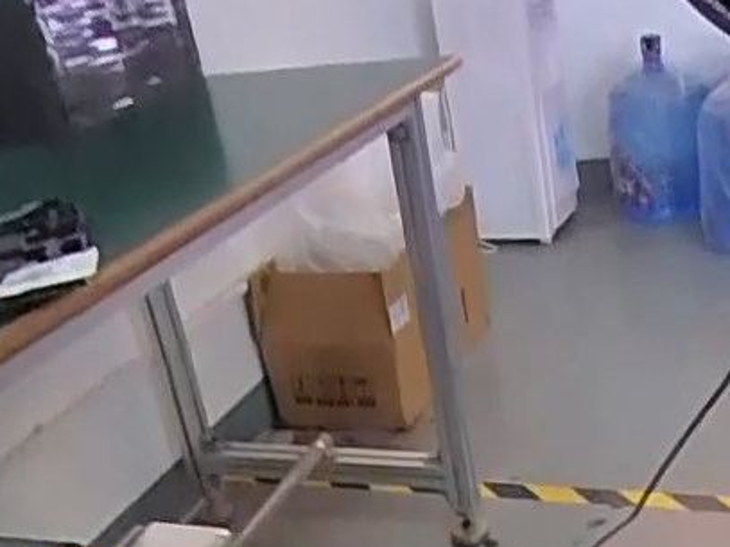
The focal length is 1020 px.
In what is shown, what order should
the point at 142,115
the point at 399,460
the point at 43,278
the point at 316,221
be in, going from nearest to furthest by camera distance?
the point at 43,278
the point at 142,115
the point at 399,460
the point at 316,221

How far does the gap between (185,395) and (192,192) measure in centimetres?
40.8

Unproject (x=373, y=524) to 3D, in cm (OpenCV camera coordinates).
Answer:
(1.4, 40.2, 162.8)

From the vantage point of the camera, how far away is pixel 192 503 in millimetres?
1783

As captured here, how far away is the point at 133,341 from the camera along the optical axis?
1544 mm

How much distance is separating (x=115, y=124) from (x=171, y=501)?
727mm

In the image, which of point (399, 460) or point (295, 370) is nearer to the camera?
point (399, 460)

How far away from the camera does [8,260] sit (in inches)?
29.86

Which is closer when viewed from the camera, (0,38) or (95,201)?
(0,38)

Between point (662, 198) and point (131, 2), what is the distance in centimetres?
162.2

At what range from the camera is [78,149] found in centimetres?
129.0

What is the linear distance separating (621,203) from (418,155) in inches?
52.91

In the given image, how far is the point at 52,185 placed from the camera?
131.1cm

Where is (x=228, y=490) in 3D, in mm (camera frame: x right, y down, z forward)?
(-234, 377, 1797)

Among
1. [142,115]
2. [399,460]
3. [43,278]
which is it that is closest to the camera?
[43,278]

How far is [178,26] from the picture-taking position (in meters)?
1.320

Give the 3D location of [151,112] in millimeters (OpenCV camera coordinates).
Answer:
(-259, -196, 1324)

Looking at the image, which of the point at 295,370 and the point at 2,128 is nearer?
the point at 2,128

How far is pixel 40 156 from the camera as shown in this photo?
128.4 centimetres

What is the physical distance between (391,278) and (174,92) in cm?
63.5

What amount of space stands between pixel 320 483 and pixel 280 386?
10.43 inches

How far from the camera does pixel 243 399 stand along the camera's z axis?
1.997 metres

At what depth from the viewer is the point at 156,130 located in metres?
1.348
